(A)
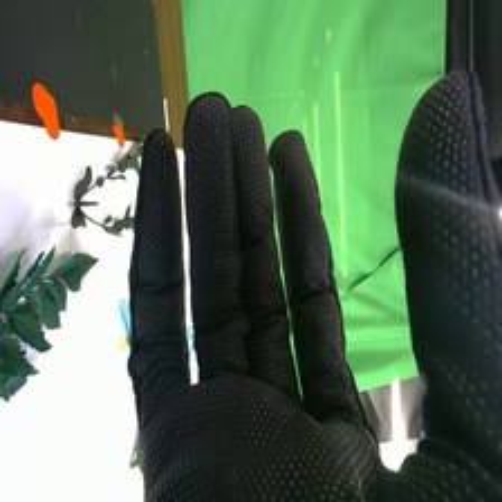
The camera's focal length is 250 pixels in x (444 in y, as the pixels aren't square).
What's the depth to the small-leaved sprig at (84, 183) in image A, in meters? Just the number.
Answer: 0.21
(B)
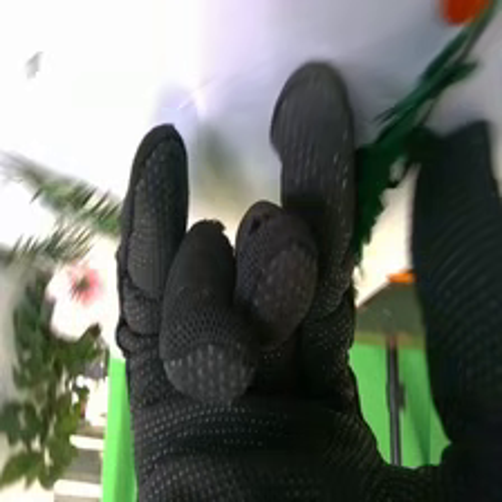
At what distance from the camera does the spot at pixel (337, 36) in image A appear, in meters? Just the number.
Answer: 1.26
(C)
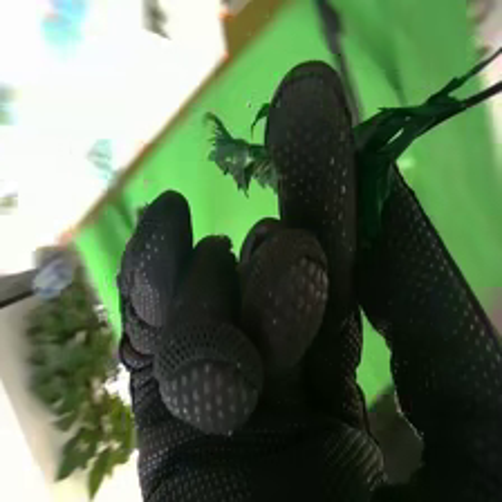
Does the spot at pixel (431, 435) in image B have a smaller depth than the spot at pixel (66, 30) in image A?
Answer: no
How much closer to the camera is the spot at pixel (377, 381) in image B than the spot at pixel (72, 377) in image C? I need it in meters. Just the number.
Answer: 1.28
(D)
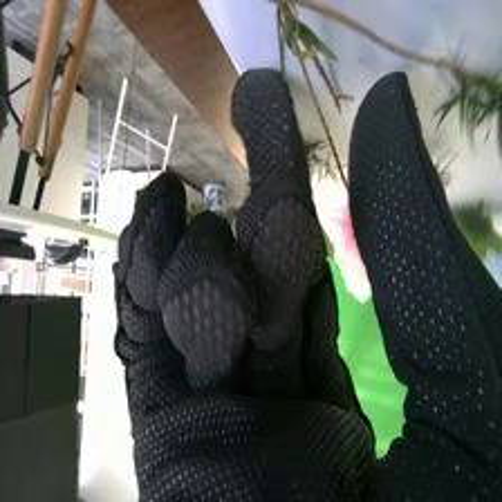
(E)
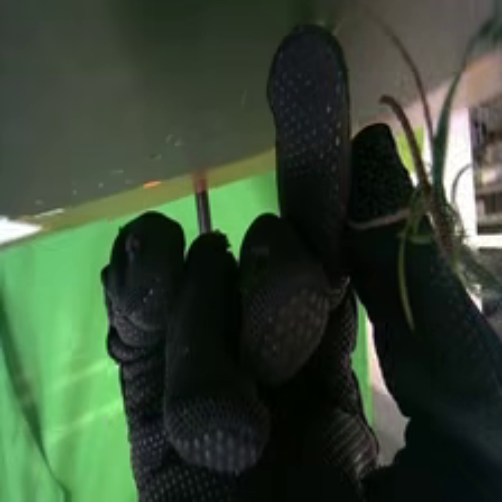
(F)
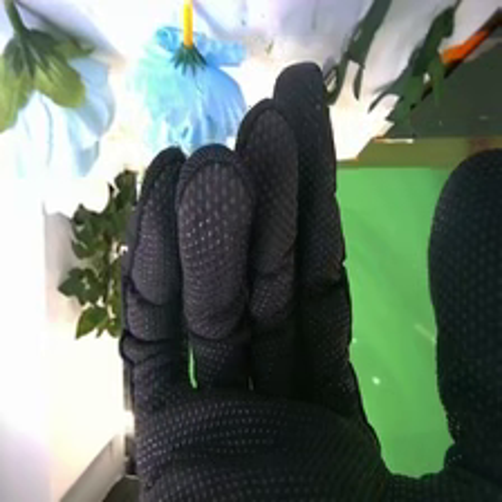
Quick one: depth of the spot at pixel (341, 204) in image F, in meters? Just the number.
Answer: 1.19
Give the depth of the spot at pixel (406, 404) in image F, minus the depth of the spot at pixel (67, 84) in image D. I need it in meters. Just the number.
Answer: 0.36
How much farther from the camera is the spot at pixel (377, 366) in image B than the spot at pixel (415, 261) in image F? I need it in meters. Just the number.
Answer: 0.17
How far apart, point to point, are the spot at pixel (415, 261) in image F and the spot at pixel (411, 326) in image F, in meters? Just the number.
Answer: 0.17
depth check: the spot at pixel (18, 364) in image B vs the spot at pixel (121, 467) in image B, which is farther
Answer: spot at pixel (18, 364) in image B
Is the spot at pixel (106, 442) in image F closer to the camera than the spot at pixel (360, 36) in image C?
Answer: no
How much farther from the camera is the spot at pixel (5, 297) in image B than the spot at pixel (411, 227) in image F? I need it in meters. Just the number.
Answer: 1.19
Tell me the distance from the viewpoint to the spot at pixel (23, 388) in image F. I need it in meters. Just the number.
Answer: 2.37
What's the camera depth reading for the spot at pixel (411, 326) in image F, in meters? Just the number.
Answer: 1.12
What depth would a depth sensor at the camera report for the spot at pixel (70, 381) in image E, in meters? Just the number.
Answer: 1.09
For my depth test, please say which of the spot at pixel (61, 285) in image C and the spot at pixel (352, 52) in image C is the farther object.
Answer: spot at pixel (61, 285) in image C
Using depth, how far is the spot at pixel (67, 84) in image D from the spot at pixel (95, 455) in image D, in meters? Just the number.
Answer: 3.02
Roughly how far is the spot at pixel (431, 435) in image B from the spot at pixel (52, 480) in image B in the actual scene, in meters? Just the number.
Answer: 3.09
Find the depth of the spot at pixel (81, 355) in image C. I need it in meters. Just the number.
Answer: 2.59
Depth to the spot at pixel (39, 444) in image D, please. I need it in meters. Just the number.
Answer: 0.56
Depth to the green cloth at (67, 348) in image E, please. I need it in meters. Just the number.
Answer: 1.08
